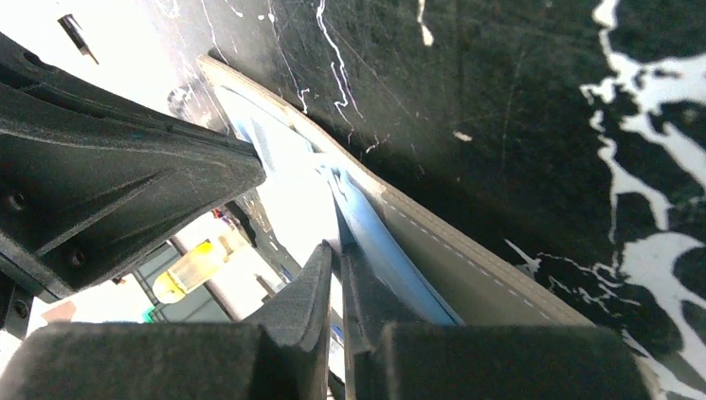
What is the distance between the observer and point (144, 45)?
229 mm

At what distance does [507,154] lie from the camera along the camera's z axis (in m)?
0.064

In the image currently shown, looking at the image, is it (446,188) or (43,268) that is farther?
(43,268)

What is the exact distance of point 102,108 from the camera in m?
0.130

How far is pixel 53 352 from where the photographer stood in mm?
31

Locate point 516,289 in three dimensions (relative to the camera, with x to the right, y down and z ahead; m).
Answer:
(0.031, 0.017, 0.079)

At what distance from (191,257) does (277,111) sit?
83.9 centimetres

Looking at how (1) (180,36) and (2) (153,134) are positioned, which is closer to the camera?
(2) (153,134)

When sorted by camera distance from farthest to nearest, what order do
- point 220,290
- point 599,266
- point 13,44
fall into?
1. point 220,290
2. point 13,44
3. point 599,266

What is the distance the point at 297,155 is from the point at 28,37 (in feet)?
1.947

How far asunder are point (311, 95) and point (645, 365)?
0.290 feet

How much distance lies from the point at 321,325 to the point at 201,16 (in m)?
0.106

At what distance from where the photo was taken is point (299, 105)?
11.4cm

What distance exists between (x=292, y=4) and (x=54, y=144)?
0.088 m

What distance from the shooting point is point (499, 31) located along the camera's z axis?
0.169 feet

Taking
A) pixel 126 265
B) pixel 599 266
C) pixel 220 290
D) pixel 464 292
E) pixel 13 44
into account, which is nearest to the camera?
pixel 599 266

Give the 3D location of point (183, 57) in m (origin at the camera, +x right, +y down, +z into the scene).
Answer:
(-0.076, -0.064, 0.180)

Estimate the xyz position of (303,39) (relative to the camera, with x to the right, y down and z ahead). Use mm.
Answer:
(-11, -35, 89)

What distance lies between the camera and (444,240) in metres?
0.088

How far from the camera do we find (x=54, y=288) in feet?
0.438

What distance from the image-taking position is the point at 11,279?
0.128m

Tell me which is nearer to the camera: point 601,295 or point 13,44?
point 601,295

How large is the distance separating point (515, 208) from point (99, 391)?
0.209 feet
